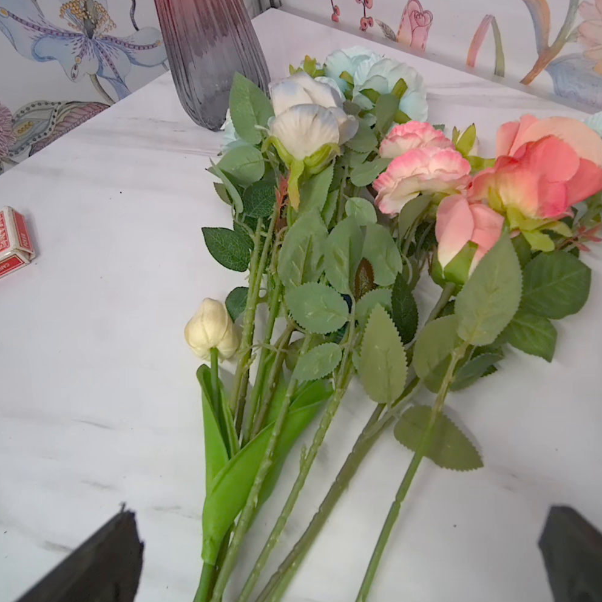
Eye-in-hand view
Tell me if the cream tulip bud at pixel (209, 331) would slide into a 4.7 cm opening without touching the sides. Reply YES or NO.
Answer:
YES
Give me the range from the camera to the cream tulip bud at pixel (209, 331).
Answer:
27.9 cm
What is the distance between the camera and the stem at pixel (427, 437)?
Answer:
23.5 cm
